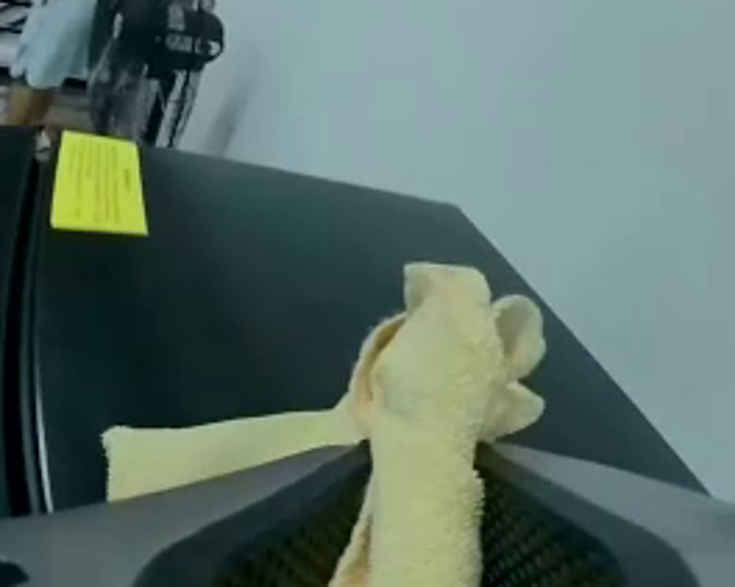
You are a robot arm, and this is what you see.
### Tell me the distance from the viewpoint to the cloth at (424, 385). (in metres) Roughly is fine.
About 0.10 metres

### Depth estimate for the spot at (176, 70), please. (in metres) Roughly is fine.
About 0.95 metres

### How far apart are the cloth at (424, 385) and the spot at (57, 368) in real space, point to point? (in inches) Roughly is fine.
About 5 inches

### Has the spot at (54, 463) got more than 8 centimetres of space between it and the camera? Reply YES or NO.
YES

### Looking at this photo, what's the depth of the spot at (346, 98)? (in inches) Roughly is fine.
About 33 inches

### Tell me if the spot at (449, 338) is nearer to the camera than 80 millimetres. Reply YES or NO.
NO

